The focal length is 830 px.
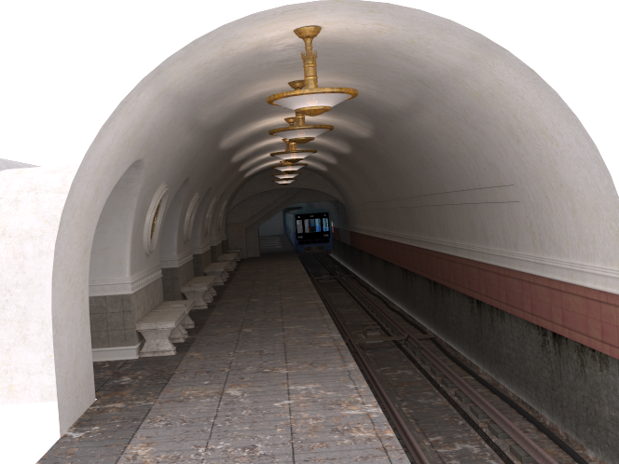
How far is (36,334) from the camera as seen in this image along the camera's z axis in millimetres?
9470

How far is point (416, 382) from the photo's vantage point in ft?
48.5

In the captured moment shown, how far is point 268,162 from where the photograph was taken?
31178 millimetres

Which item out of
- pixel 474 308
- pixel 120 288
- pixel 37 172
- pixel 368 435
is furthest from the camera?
pixel 474 308

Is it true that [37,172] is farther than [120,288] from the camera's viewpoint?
No

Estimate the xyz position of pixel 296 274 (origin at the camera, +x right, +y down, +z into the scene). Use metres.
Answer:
(-0.41, 1.36, 26.56)

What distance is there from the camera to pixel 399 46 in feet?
31.4

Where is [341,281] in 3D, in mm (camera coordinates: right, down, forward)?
(1317, 2060, 34351)

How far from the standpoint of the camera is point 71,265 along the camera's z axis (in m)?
8.56

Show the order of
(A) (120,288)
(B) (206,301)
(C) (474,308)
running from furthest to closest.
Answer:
(B) (206,301) > (C) (474,308) > (A) (120,288)

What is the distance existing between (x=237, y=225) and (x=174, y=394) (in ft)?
95.0

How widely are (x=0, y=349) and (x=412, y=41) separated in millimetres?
5883

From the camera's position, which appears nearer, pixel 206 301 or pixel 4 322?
pixel 4 322

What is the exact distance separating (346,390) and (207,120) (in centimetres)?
554

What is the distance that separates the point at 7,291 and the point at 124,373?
2.27 m

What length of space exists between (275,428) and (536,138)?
4.36m

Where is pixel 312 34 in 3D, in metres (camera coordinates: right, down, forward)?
(0.03, -2.14, 8.98)

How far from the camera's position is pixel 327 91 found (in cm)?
861

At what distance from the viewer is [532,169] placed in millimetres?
10127

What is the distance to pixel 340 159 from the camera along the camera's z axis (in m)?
25.6

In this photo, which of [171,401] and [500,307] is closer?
[171,401]

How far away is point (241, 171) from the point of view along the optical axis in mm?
28516

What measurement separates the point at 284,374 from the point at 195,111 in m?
3.86
